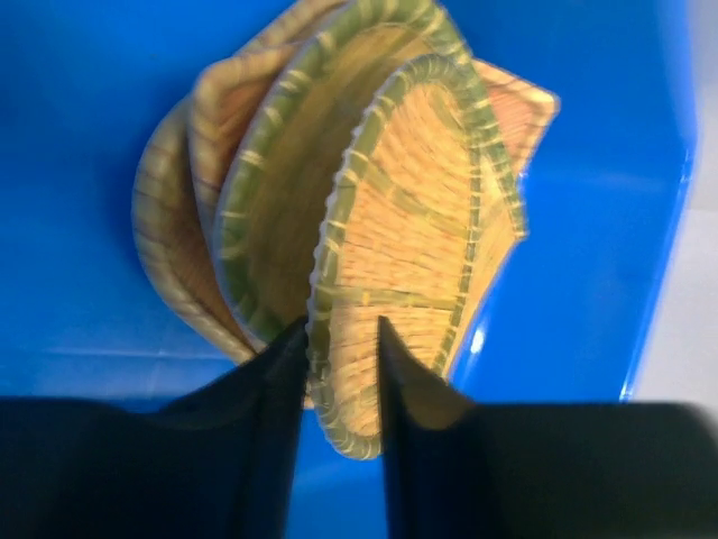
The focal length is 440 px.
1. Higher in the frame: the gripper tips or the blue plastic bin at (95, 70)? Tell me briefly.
The blue plastic bin at (95, 70) is higher in the frame.
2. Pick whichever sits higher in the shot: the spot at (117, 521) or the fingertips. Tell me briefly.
The fingertips are higher in the shot.
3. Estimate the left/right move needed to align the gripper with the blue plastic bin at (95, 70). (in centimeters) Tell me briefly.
Close to 9 centimetres left.
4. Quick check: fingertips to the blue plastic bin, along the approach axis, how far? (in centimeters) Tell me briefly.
Approximately 8 centimetres.
